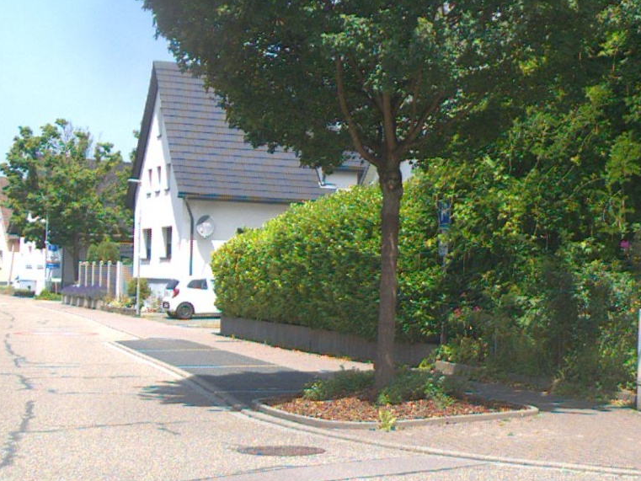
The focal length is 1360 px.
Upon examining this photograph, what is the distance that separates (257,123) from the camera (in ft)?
52.4

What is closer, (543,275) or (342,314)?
(543,275)

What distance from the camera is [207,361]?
80.4 feet

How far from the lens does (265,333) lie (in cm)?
3362

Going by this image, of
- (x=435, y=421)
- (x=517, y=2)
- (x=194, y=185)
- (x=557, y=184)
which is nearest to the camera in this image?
(x=517, y=2)

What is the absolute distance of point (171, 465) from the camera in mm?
11154

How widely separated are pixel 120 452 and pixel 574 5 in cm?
586

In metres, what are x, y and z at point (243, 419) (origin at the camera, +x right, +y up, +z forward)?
(-0.84, -1.85, 14.81)

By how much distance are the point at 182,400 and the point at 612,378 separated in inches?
219

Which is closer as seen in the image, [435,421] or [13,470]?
[13,470]

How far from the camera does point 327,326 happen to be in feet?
95.6

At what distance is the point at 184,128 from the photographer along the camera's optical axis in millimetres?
54253

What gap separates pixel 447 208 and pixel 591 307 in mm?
5110

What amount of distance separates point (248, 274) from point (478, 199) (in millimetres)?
12612

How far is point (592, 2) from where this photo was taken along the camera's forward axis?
1377 cm

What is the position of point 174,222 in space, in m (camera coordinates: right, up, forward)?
(-5.68, 0.66, 53.57)

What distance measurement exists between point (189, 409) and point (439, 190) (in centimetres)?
889

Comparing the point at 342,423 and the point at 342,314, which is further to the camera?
the point at 342,314

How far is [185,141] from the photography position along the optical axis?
53.7 m

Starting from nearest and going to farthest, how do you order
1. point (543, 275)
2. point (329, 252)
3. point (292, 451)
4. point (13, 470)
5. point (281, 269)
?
point (13, 470), point (292, 451), point (543, 275), point (329, 252), point (281, 269)

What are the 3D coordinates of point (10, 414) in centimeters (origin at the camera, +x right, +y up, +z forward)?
(-347, -186, 1533)

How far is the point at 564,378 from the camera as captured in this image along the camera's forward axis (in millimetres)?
18571

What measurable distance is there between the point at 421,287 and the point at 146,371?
4848 millimetres
